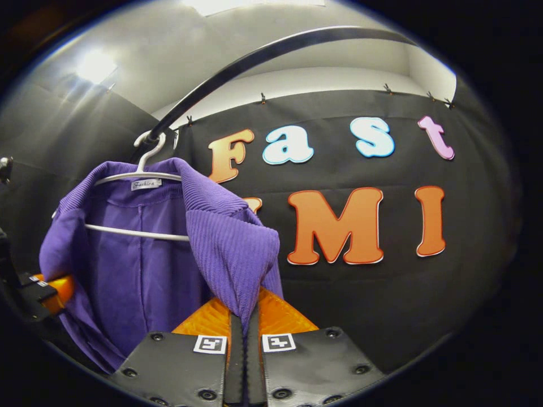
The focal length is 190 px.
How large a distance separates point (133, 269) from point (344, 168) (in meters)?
0.788

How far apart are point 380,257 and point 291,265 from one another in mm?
356

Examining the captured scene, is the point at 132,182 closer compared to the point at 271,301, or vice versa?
the point at 271,301

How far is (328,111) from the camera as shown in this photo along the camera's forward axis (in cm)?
83.7

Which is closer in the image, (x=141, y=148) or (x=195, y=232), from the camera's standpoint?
(x=195, y=232)

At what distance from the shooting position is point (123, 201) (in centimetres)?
22.5

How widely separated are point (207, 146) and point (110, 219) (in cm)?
101.7

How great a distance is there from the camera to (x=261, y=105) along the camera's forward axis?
1.043 m

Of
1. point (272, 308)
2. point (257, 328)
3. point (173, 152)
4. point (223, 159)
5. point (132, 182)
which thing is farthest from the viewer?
point (173, 152)

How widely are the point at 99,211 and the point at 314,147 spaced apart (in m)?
0.839

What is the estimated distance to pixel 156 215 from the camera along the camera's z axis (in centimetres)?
23.7

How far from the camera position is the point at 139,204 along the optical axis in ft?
0.764

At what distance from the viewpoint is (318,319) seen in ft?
1.865

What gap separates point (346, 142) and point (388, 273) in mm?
647

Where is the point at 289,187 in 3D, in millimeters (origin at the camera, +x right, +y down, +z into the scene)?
(78, -76, 779)

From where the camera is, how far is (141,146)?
0.863 feet

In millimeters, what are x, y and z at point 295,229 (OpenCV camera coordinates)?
(98, 115, 710)

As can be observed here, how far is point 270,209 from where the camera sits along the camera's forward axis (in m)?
0.779

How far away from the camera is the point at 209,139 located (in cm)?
111.5

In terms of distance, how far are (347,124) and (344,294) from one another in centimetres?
85.7

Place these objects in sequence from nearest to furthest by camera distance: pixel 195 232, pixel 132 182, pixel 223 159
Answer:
pixel 195 232, pixel 132 182, pixel 223 159

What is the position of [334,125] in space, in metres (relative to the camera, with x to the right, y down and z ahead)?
(0.330, -0.441, 0.800)
